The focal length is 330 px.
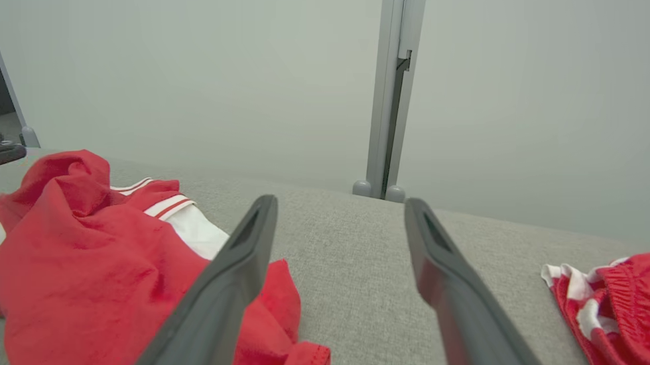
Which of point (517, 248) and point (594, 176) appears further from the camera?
point (594, 176)

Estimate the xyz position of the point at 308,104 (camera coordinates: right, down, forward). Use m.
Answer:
(-0.033, -0.154, 0.643)

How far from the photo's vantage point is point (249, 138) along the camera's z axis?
720 millimetres

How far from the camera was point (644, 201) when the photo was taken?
20.34 inches

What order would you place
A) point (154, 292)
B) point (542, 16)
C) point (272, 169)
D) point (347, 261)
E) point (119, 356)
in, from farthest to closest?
point (272, 169) > point (542, 16) > point (347, 261) > point (154, 292) > point (119, 356)

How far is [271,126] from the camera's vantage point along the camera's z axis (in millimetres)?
689

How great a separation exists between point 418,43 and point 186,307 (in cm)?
56.4

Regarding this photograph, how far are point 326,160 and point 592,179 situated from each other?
494mm

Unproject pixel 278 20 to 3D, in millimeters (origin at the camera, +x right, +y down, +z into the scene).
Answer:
(-84, -293, 590)

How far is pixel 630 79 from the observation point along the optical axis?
17.83 inches

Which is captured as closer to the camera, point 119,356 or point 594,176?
point 119,356

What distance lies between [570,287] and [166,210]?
1.066 ft

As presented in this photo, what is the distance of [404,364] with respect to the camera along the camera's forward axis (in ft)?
0.595

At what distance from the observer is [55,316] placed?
16.4 cm

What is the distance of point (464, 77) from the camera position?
530mm

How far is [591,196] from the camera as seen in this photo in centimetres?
54.2

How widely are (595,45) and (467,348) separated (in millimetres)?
594

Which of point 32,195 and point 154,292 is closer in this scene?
point 154,292

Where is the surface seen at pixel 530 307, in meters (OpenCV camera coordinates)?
(0.150, 0.091, 0.222)

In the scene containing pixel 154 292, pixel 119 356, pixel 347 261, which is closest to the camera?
pixel 119 356

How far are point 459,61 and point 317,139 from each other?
30.1cm

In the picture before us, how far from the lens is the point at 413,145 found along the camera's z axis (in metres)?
0.611

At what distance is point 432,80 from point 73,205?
0.518 meters
